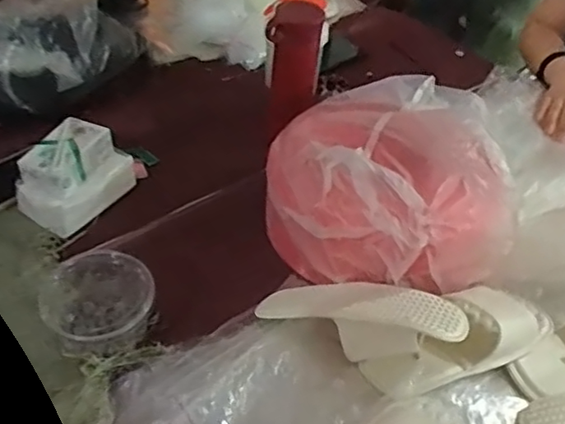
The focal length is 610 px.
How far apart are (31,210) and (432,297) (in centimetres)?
49.1

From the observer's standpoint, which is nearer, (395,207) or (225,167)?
(395,207)

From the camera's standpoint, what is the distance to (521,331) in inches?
25.75

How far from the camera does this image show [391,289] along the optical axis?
66.9 centimetres

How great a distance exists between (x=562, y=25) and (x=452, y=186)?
0.706 metres

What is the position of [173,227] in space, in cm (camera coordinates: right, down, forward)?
(-14.2, 2.0, 78.4)

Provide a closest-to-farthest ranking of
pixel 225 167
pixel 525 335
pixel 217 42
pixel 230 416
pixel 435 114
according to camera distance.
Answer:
1. pixel 230 416
2. pixel 525 335
3. pixel 435 114
4. pixel 225 167
5. pixel 217 42

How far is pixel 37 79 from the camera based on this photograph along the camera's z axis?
877mm

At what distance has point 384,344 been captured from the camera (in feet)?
2.001

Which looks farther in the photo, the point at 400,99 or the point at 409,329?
the point at 400,99

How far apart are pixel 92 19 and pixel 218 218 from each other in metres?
0.329

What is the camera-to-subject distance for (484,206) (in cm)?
67.1

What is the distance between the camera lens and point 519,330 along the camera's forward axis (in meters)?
0.653

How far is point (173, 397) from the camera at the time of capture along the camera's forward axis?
584 millimetres

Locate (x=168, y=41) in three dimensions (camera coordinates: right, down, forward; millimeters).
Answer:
(-197, -295, 1047)

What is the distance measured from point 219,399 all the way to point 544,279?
423mm

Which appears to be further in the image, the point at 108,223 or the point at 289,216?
the point at 108,223

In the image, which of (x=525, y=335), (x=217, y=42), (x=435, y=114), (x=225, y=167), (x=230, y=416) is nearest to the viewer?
(x=230, y=416)

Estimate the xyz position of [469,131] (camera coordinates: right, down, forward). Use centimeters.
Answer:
(22.5, -9.8, 73.1)

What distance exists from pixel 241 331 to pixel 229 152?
29.8 cm

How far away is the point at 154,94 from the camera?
3.192ft

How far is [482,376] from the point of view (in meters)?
0.642

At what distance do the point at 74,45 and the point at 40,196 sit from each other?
0.254m
